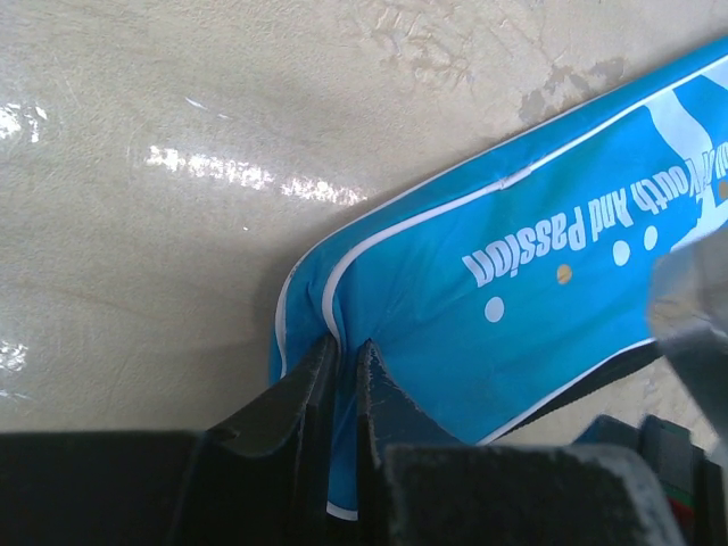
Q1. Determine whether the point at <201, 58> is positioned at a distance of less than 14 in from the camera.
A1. Yes

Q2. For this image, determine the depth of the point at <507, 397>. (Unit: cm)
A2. 19.9 cm

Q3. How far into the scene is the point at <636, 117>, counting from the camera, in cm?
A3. 22.6 cm

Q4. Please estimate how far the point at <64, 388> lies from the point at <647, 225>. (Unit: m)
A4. 0.263 m

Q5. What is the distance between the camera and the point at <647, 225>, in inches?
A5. 9.0 in

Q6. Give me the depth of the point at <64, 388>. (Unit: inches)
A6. 5.2 in

